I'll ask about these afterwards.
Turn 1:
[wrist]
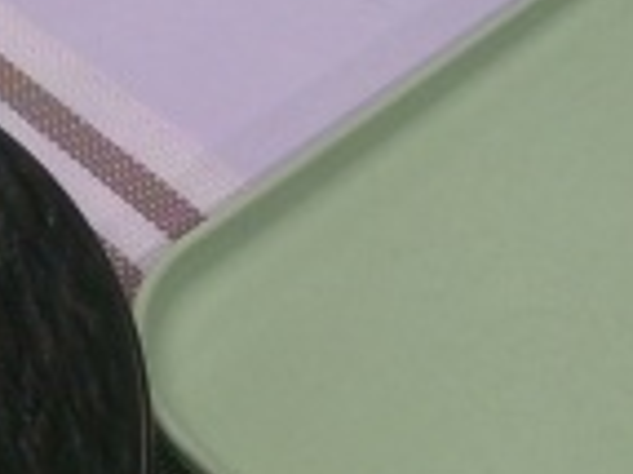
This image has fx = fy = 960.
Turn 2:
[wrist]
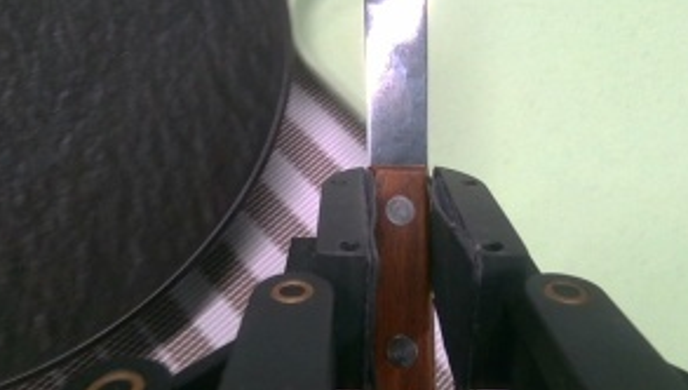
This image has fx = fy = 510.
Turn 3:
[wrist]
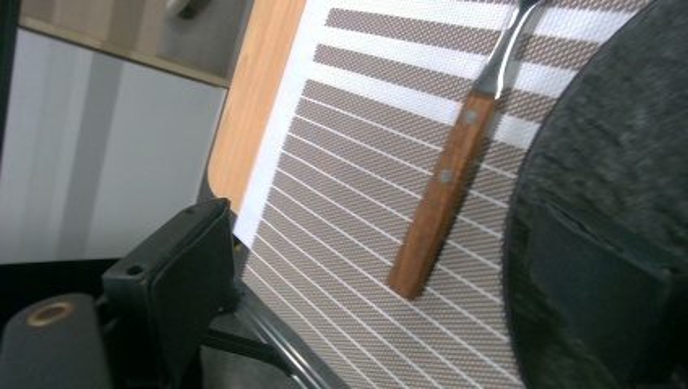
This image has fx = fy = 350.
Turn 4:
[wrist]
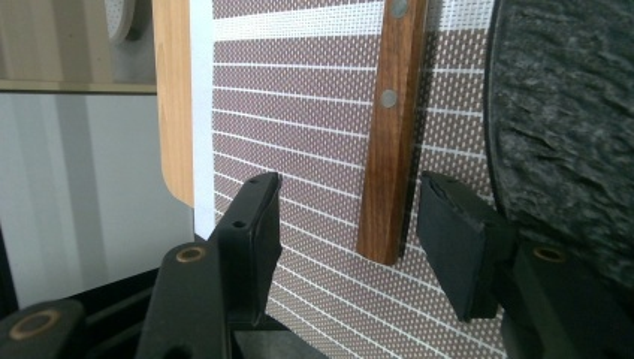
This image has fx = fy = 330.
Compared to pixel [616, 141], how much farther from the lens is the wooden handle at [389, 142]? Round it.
Close to 5 cm.

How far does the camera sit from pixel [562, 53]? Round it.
That's 7 cm.

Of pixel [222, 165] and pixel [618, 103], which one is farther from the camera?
Pixel [222, 165] is more distant.

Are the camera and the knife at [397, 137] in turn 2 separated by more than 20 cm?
no

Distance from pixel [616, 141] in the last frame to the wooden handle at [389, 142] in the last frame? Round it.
Just about 6 cm.

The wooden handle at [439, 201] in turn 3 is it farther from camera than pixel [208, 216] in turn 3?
yes

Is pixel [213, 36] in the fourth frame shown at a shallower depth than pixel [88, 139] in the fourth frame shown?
yes

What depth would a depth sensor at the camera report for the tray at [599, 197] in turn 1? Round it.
Looks like 26 cm.

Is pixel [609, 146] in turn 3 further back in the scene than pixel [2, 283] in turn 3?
no

